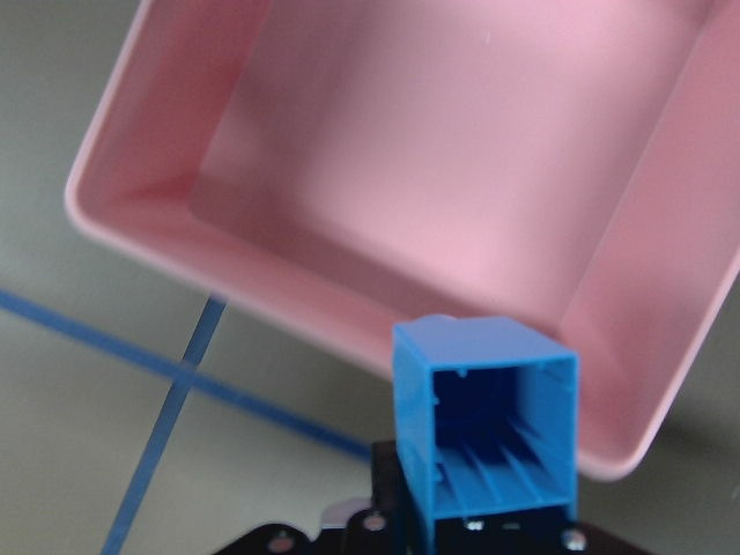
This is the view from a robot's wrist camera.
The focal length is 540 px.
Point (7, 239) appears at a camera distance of 30 cm.
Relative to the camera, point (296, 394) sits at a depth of 31 cm.
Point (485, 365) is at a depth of 11 cm.
